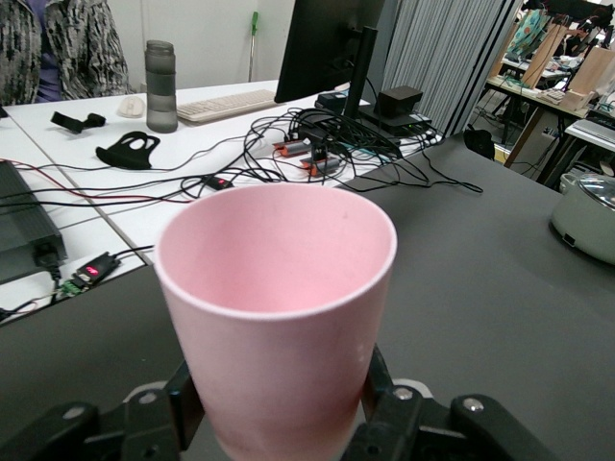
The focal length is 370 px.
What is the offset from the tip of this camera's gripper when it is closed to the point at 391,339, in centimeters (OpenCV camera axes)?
(13.6, 10.2, 41.6)

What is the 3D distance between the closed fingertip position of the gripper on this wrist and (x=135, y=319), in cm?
42.8

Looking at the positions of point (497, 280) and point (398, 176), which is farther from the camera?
point (398, 176)

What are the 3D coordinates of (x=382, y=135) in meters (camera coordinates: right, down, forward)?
(0.230, -0.315, 1.185)

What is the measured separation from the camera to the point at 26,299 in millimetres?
508

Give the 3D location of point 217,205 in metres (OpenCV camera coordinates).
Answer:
(-0.032, -0.010, 0.127)

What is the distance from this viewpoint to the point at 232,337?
0.279 ft

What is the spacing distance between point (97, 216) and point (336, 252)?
66.6cm

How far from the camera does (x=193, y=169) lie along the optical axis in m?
0.863

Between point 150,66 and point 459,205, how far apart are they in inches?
33.33

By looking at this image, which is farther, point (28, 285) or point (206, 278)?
point (28, 285)

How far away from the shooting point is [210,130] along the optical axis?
1043 mm

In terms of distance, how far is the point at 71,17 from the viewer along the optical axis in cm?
124.0

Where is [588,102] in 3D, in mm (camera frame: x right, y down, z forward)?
(1648, -786, 2190)

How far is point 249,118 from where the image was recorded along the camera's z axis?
116.6 centimetres

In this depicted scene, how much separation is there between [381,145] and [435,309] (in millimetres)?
624

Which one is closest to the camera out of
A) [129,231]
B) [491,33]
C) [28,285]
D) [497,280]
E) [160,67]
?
[28,285]

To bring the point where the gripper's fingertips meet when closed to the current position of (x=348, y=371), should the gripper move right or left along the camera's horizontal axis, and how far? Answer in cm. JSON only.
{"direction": "right", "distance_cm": 2.1}

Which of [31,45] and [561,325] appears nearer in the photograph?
[561,325]

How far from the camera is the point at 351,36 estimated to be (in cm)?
99.1

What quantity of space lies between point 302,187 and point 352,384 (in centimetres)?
6.9

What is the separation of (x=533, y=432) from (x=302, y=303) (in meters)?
0.521

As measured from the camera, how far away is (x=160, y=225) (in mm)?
691

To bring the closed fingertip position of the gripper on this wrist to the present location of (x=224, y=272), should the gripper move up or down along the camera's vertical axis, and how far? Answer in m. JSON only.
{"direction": "up", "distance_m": 0.048}

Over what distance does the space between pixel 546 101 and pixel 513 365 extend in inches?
88.63

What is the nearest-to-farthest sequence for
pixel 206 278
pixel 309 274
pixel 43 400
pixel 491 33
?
pixel 206 278 → pixel 309 274 → pixel 43 400 → pixel 491 33

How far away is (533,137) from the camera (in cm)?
259.0
